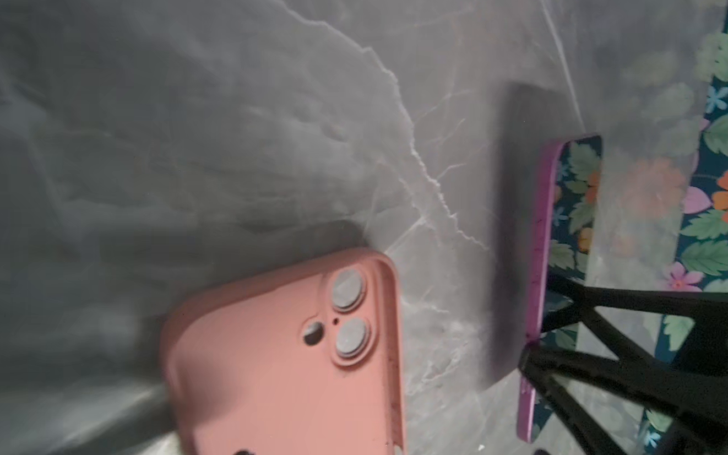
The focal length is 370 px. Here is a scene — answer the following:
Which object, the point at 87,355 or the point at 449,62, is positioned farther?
the point at 449,62

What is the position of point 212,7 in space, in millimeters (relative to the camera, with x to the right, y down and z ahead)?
(-35, -48, 95)

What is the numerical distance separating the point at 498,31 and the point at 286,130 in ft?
0.36

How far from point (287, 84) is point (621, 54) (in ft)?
0.84

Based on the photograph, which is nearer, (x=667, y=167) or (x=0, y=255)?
(x=0, y=255)

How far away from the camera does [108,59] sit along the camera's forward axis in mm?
85

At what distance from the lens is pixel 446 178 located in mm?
156

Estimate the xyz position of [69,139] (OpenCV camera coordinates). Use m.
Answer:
(-0.059, -0.016, 0.082)

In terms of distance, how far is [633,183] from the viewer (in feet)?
1.03

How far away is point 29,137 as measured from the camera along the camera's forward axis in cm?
7.9

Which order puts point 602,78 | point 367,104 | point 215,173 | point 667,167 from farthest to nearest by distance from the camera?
point 667,167
point 602,78
point 367,104
point 215,173

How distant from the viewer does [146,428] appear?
0.317 ft

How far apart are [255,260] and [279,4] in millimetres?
65

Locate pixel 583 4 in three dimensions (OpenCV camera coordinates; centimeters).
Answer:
(12.4, -11.6, 20.8)

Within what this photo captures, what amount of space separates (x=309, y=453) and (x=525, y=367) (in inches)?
3.96

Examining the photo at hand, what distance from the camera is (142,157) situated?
0.296 feet

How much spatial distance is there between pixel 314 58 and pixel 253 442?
0.364 feet

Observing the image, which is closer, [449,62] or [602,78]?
[449,62]

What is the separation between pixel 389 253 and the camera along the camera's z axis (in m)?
0.14

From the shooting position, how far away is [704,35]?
0.38 metres

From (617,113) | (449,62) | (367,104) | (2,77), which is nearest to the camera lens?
(2,77)

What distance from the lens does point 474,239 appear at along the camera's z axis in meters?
0.17

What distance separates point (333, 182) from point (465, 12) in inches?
3.39
